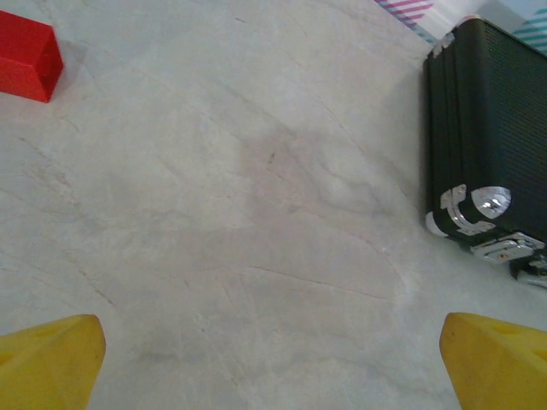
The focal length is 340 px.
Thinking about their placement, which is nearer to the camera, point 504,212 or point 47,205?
point 47,205

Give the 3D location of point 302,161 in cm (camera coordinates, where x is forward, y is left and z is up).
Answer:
(25.6, -2.5, 3.4)

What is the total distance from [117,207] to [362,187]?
178 mm

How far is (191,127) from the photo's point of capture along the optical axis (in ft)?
0.77

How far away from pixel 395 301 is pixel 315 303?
0.207 feet

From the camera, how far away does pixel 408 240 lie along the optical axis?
262 mm

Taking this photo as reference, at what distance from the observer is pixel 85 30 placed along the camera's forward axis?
0.774ft

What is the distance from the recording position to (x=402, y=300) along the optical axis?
0.24 metres

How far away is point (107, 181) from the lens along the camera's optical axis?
20.1 cm

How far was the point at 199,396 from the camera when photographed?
175mm

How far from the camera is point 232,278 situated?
204 mm

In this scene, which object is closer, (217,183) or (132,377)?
(132,377)

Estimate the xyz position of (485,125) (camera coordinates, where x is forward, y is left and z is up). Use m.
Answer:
(0.237, -0.155, 0.058)

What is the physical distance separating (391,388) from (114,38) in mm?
306

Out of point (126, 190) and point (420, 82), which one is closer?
point (126, 190)

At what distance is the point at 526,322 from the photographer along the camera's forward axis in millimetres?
271

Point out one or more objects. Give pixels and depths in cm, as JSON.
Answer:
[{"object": "black case", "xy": [491, 137], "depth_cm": 23.1}, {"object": "red block", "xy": [25, 55], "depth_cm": 18.1}]

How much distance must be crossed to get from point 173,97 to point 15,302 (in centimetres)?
15.7
